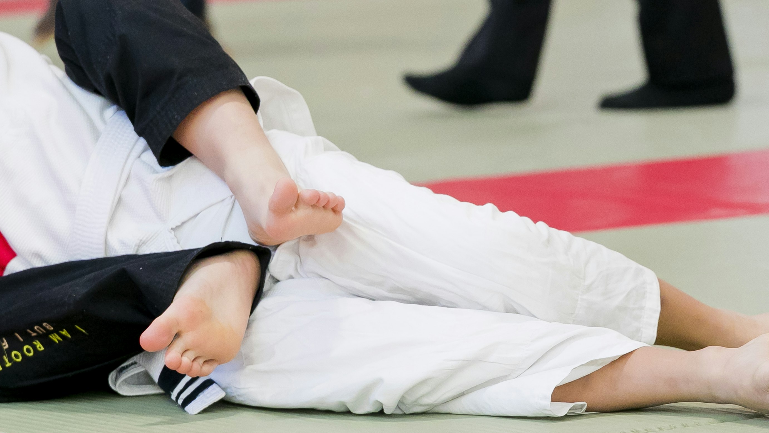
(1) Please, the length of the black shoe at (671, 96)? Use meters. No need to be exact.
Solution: 0.3 metres
